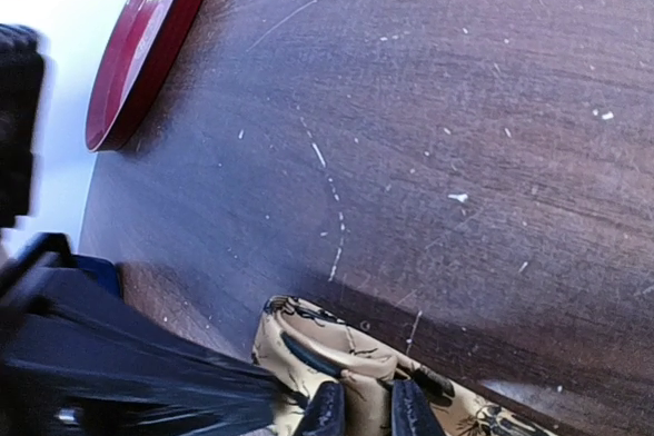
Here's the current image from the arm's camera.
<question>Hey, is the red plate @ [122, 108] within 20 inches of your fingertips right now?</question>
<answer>yes</answer>
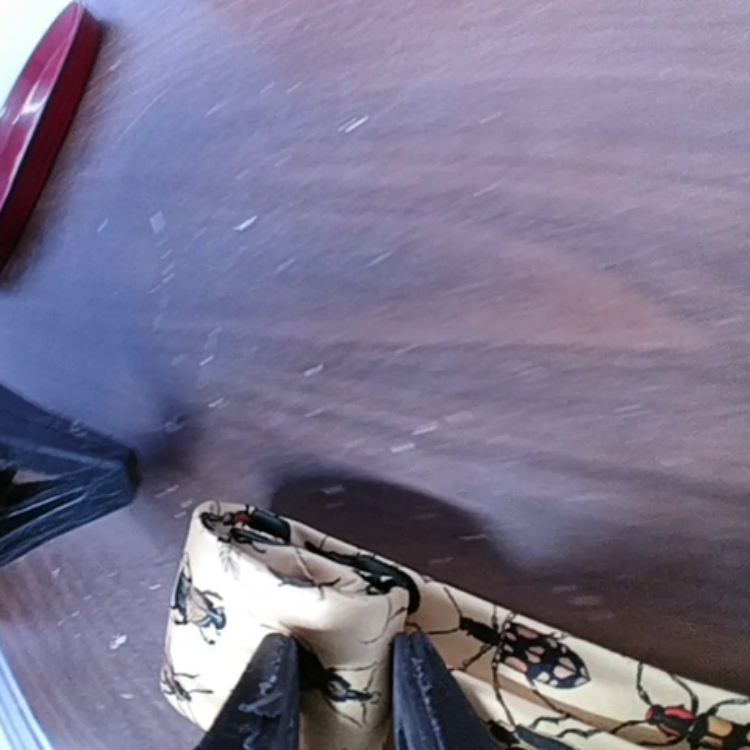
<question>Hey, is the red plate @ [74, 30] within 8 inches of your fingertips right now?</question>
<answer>no</answer>
